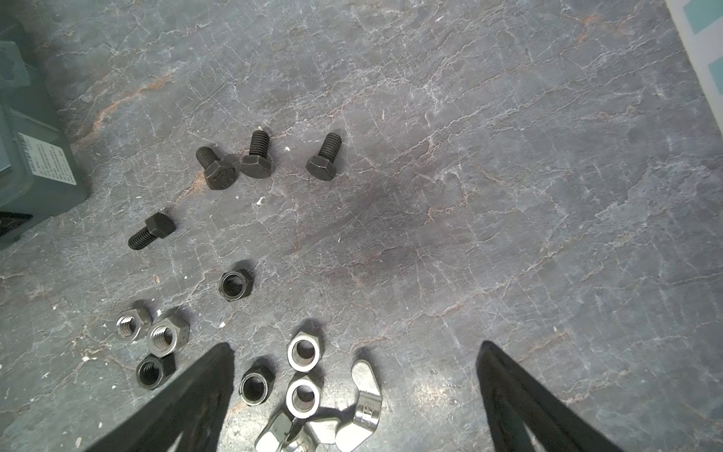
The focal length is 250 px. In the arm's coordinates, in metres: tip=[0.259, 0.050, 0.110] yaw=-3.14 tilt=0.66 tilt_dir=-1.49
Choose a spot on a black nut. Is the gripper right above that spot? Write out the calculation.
Black nut: pixel (154, 371)
Going straight down, the gripper lands at: (360, 314)
Error right in the picture ≈ -0.155 m
Error up in the picture ≈ -0.038 m
Picture right, in the arm's axes = (cos(yaw), sin(yaw)) = (cos(-3.14), sin(-3.14)) = (-1.000, -0.002)
Picture up, in the arm's axes = (-sin(yaw), cos(yaw)) = (0.002, -1.000)
Move = error right × picture right + error up × picture up = -0.155 × (-1.000, -0.002) + (-0.038) × (0.002, -1.000) = (0.155, 0.038) m
Target = tip + move = (0.259, 0.050) + (0.155, 0.038) = (0.414, 0.088) m
Length of the move = √(0.155² + 0.038²) = 0.160 m
Lined up (within 0.02 m)? 0.160 ≥ 0.02, so no
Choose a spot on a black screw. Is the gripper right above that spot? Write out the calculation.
Black screw: pixel (159, 228)
Going straight down, the gripper lands at: (360, 314)
Error right in the picture ≈ -0.153 m
Error up in the picture ≈ 0.061 m
Picture right, in the arm's axes = (cos(yaw), sin(yaw)) = (cos(-3.14), sin(-3.14)) = (-1.000, -0.002)
Picture up, in the arm's axes = (-sin(yaw), cos(yaw)) = (0.002, -1.000)
Move = error right × picture right + error up × picture up = -0.153 × (-1.000, -0.002) + 0.061 × (0.002, -1.000) = (0.153, -0.061) m
Target = tip + move = (0.259, 0.050) + (0.153, -0.061) = (0.412, -0.011) m
Length of the move = √(0.153² + (-0.061)²) = 0.165 m
Lined up (within 0.02 m)? 0.165 ≥ 0.02, so no
